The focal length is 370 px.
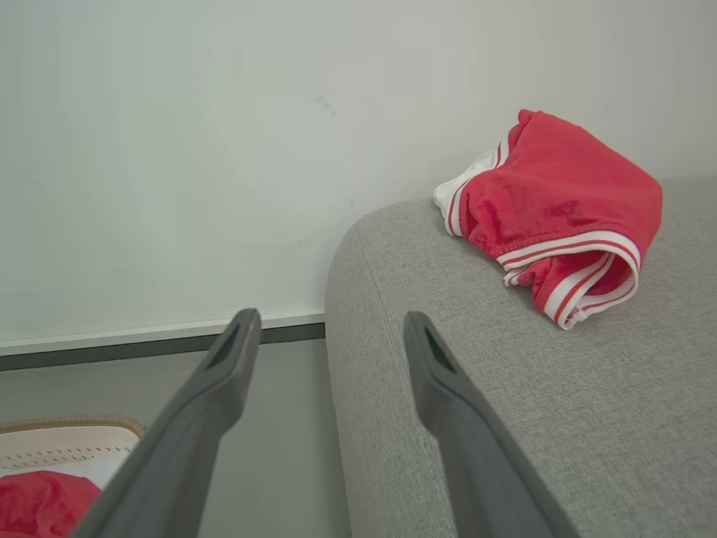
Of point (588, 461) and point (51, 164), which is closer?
point (588, 461)

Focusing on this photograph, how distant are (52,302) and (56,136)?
29.5 cm

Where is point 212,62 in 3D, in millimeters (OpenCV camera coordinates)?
(-182, -256, 452)

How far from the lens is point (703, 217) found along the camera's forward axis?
1.120ft

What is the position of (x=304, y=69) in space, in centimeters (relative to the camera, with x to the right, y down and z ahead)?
(-7.1, -25.5, 47.5)

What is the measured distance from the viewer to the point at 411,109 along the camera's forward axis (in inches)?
20.68

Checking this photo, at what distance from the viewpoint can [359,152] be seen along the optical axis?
1.781 feet

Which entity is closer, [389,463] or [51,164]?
[389,463]

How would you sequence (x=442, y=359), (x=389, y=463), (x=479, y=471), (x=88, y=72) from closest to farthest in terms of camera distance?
(x=479, y=471) < (x=442, y=359) < (x=389, y=463) < (x=88, y=72)

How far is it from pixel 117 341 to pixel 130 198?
284 millimetres

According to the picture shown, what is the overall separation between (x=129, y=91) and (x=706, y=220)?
2.107 feet

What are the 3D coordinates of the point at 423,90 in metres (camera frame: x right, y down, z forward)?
(0.087, -0.242, 0.515)

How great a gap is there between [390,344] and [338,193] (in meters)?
0.350

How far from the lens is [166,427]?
0.063m

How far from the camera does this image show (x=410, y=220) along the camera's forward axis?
1.287 feet

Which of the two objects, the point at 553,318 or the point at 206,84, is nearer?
the point at 553,318

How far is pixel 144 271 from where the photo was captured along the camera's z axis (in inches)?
22.84

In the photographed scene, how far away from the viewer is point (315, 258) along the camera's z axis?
625mm

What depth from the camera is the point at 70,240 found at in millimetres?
531

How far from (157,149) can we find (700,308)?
0.592m

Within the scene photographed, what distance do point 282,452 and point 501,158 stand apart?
489 mm

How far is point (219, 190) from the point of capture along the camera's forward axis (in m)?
0.534

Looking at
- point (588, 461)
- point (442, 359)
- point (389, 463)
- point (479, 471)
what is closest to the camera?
point (479, 471)
